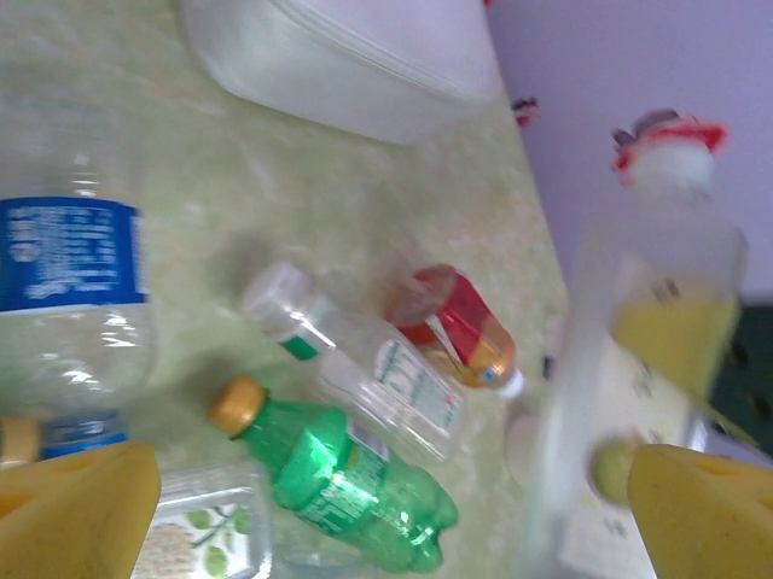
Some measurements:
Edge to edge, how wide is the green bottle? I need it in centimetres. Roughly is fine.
5

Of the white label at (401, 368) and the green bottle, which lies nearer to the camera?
green bottle

